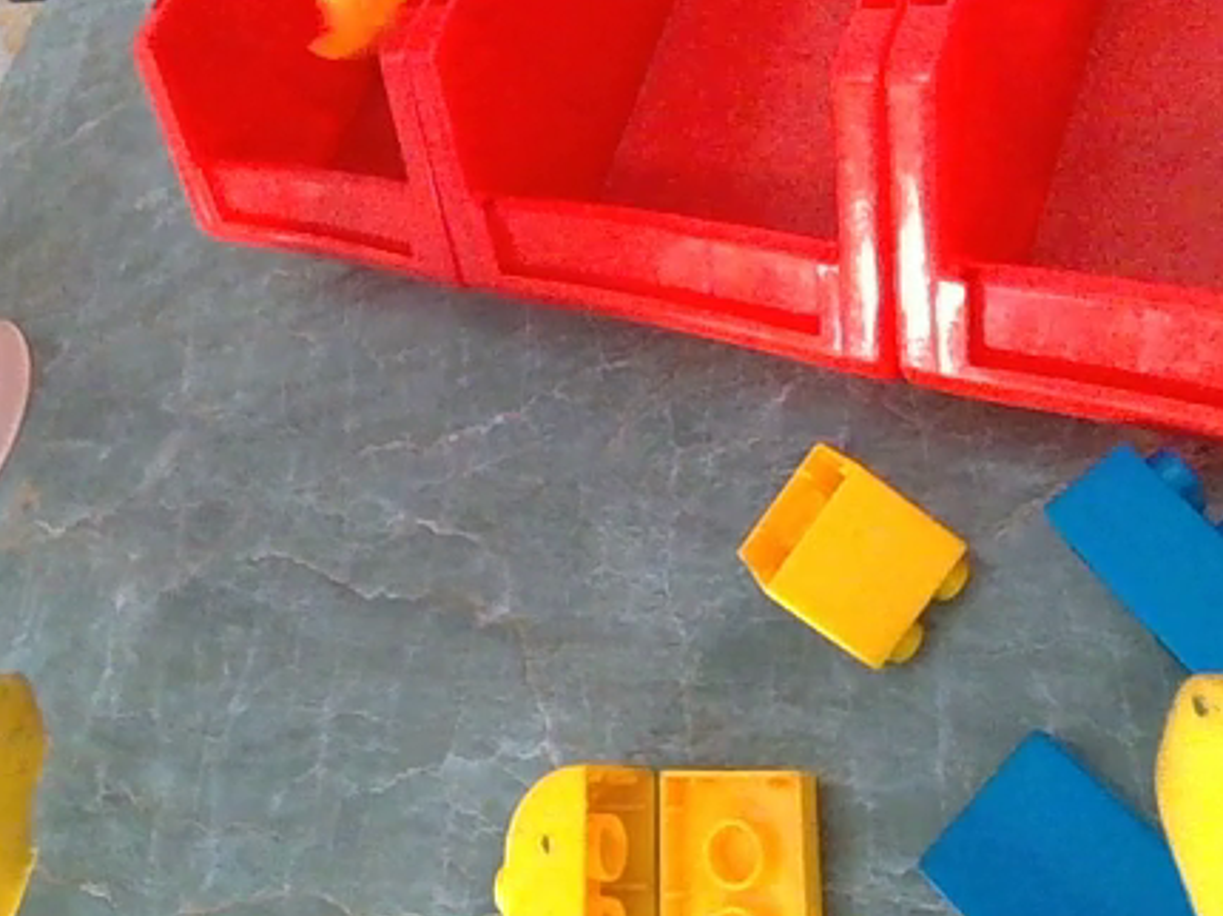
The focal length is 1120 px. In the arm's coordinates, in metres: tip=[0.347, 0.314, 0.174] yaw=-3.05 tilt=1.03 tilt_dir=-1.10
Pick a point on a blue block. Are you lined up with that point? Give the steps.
Blue block: at (1198, 578)
Going straight down, the gripper lands at: (984, 804)
Offset right in the image ≈ 0.040 m
Offset up in the image ≈ 0.033 m
Image right, in the arm's axes = (cos(yaw), sin(yaw)) = (cos(-3.05), sin(-3.05)) = (-0.996, -0.091)
Image up, in the arm's axes = (-sin(yaw), cos(yaw)) = (0.091, -0.996)
Move = offset right × image right + offset up × image up = 0.040 × (-0.996, -0.091) + 0.033 × (0.091, -0.996) = (-0.037, -0.037) m
Goal = tip + move = (0.347, 0.314) + (-0.037, -0.037) = (0.310, 0.277) m
Length of the move = √((-0.037)² + (-0.037)²) = 0.052 m
Lined up (within 0.02 m)? 0.052 ≥ 0.02, so no
